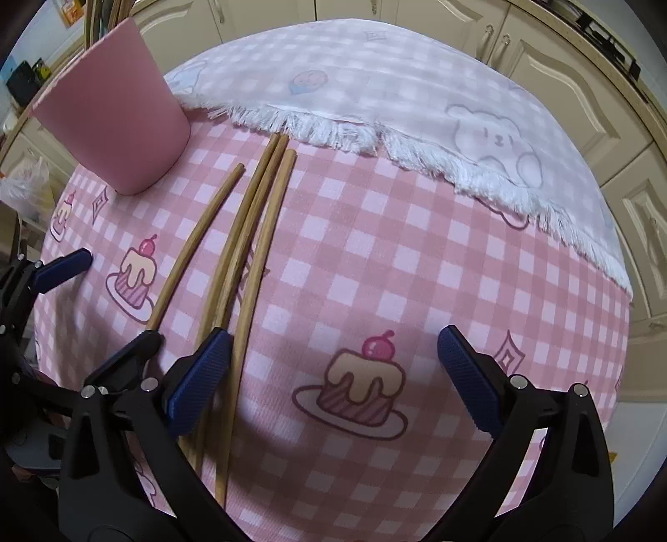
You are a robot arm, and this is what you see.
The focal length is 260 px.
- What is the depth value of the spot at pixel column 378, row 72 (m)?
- About 0.16 meters
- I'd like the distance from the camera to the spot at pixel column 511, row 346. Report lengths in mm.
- About 107 millimeters
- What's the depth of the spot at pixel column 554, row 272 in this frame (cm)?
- About 12 centimeters
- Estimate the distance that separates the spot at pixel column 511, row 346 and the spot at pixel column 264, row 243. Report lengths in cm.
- About 14 centimeters
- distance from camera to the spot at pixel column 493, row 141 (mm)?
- About 141 millimeters
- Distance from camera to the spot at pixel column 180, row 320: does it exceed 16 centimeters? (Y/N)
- N
